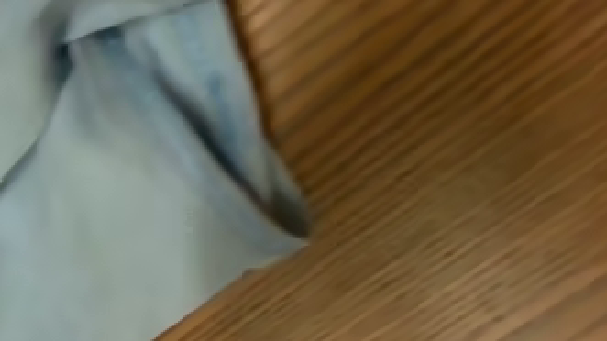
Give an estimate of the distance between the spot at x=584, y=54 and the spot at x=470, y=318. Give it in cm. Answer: 8.4 cm
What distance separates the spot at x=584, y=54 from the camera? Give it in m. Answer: 0.171 m
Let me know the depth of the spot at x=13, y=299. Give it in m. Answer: 0.187 m
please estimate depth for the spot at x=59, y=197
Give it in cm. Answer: 17.8 cm
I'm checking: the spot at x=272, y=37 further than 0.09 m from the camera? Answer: yep
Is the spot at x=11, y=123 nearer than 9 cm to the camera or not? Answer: nope
